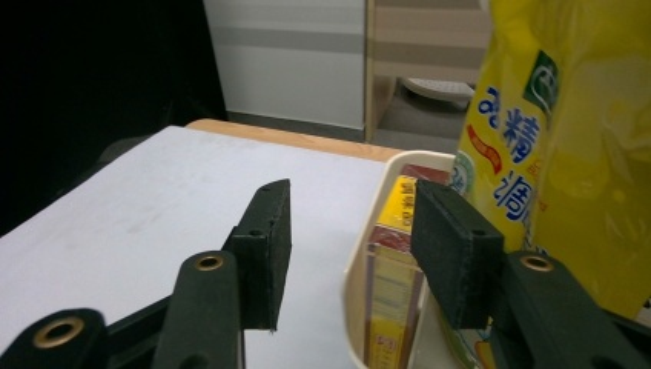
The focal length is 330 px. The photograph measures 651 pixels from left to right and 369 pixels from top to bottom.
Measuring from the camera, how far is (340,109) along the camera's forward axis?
1481mm

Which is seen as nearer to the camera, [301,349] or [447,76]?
[301,349]

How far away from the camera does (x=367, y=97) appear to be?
1.414 m

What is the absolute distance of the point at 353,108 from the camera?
1.460m

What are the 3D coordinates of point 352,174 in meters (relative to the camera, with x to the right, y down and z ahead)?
(0.031, -0.011, 0.371)

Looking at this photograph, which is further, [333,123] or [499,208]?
[333,123]

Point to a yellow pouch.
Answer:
(559, 154)

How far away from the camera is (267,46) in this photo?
140.2cm

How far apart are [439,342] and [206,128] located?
424 millimetres

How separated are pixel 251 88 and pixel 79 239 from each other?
52.32 inches

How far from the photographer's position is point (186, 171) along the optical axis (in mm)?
392

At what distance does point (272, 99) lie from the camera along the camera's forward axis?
5.079ft

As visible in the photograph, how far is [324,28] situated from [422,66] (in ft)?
1.334

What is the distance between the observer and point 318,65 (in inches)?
54.46

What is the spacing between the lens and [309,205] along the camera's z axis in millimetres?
336

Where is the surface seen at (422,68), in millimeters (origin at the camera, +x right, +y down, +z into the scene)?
(378, -445, 1279)

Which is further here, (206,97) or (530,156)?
(206,97)

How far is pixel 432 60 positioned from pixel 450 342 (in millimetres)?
1229
